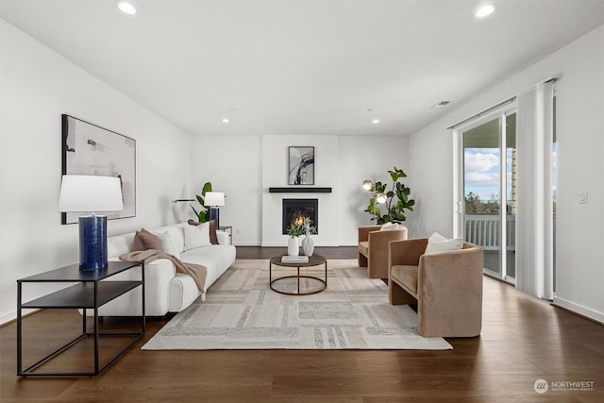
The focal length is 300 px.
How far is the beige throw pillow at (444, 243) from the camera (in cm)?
275.6
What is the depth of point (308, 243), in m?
3.904
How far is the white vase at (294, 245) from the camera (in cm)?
385.0
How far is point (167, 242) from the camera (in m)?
3.525
